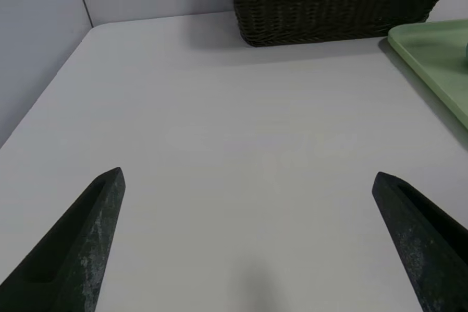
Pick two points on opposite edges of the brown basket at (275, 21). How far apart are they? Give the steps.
Real size ≈ 21.4 cm
Opposite edges: (238, 23), (408, 23)
Apparent size = 408 − 238 = 170 px
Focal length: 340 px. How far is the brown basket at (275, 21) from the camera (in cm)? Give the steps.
Depth = focal length × real size ÷ apparent size = 340 × 21.4 ÷ 170 = 42.8 cm
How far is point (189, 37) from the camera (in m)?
0.49
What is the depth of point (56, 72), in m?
0.47
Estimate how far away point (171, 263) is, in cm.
21.6
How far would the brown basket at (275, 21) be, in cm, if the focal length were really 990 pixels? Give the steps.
Depth = focal length × real size ÷ apparent size = 990 × 21.4 ÷ 170 = 124.6 cm
